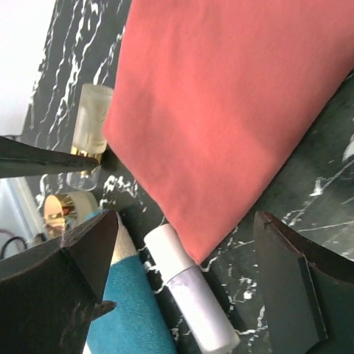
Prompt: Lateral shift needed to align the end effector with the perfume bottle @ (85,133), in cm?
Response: left 11.2

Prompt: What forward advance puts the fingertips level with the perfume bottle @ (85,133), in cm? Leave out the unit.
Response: 17.8

